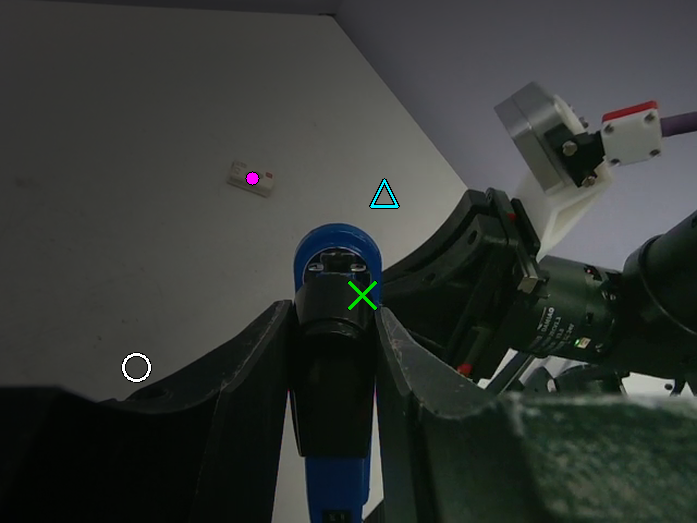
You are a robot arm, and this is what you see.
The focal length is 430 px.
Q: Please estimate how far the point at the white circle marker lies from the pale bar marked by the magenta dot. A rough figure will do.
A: 25 cm
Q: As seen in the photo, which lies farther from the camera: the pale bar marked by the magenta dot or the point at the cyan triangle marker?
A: the point at the cyan triangle marker
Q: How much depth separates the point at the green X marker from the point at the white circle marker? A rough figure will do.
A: 23 cm
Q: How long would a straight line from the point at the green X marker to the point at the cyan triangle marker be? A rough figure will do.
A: 52 cm
